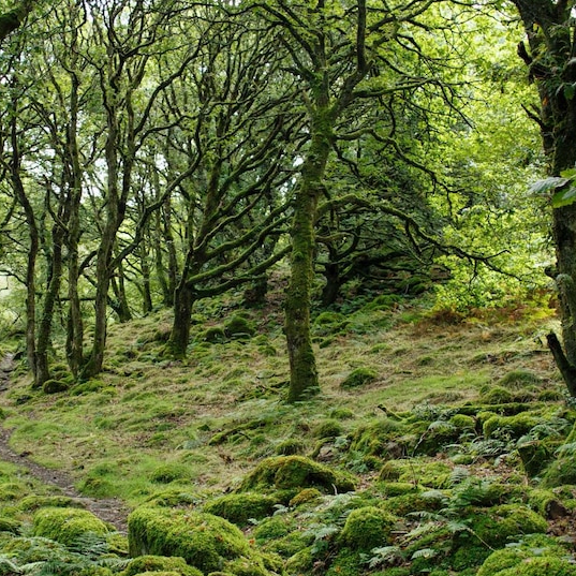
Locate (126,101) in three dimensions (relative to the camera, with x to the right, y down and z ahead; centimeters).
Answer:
(-513, -587, 2269)

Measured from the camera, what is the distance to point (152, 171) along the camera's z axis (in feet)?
104

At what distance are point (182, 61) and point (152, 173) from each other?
862 cm

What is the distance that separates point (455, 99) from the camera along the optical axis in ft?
57.3

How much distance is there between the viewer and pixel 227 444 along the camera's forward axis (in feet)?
46.2

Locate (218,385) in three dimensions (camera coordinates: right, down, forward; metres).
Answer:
(-1.88, 2.63, 19.01)

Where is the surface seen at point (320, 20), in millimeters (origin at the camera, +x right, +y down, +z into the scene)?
(691, -5836, 16028)

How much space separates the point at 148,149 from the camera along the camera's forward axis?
98.9ft

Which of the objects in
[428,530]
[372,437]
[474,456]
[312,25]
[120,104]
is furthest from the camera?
[120,104]

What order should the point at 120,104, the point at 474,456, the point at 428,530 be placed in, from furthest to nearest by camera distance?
1. the point at 120,104
2. the point at 474,456
3. the point at 428,530

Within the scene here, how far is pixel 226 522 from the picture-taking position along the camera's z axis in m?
7.15

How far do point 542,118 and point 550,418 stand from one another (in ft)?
12.5

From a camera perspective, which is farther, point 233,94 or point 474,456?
point 233,94

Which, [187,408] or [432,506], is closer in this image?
[432,506]

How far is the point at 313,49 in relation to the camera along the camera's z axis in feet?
55.7

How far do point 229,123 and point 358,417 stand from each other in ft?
44.4

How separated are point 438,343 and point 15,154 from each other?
13.9m

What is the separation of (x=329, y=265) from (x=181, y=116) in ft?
23.2

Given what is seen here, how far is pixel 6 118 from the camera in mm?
21622

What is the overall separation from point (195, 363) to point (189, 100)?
11963 mm

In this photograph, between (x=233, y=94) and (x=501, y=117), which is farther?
(x=233, y=94)

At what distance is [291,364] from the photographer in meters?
15.6

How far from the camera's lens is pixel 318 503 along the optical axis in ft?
28.6
